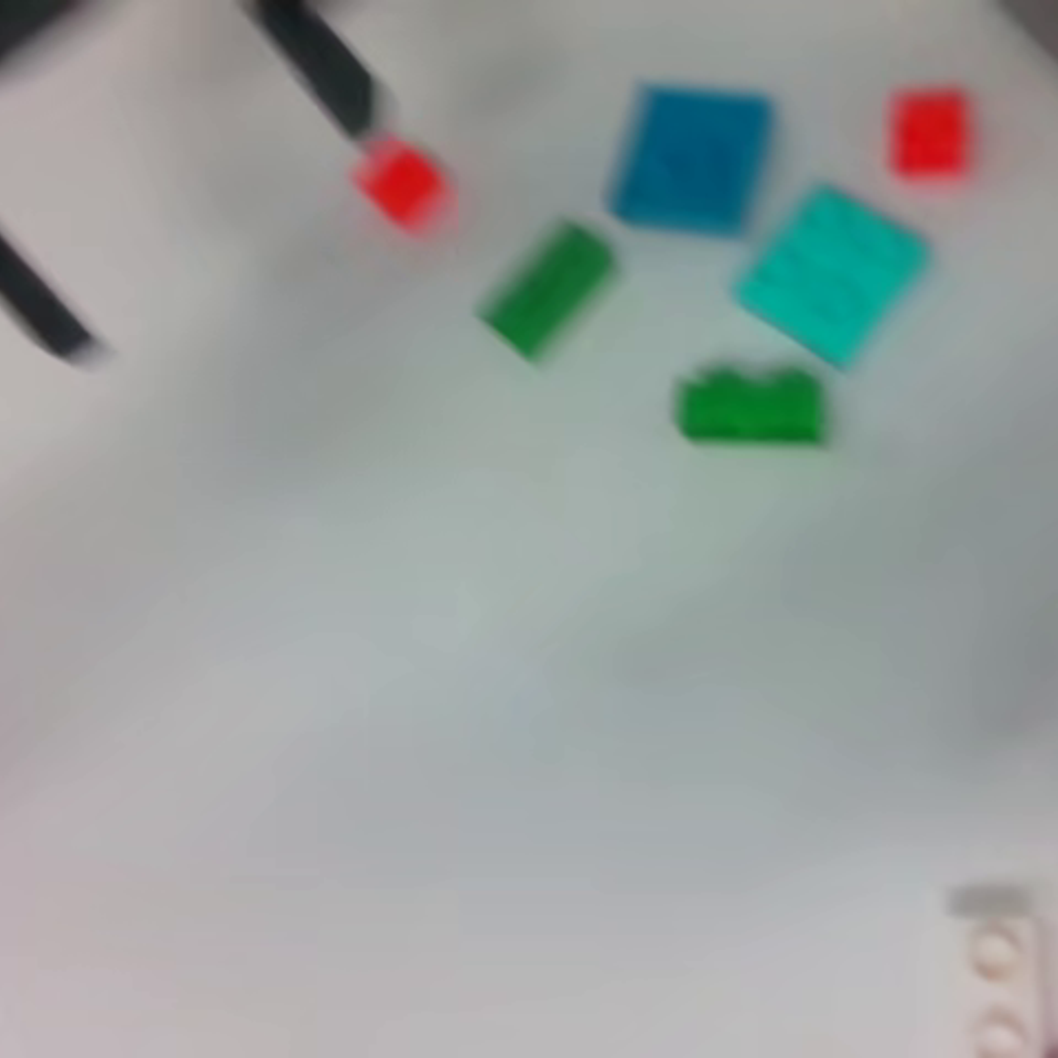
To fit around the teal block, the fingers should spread 3.0 cm.
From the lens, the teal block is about 29.1 cm away.
